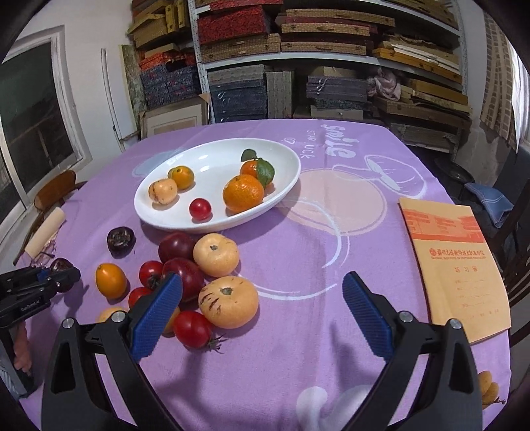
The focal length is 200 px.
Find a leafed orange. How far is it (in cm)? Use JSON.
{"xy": [243, 192], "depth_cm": 22.2}
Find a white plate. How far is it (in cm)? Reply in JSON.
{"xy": [214, 162], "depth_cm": 37.2}
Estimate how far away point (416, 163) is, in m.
0.336
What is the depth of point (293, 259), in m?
0.200
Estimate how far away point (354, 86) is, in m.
0.987
